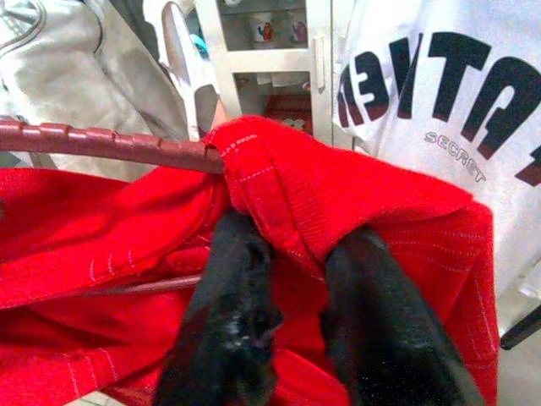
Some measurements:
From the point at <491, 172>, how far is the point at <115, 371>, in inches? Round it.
17 in
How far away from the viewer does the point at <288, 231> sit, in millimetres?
74 mm
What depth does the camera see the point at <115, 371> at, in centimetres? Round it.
14 cm
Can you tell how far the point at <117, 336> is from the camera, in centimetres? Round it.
15 cm
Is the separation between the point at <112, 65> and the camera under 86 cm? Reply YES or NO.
YES
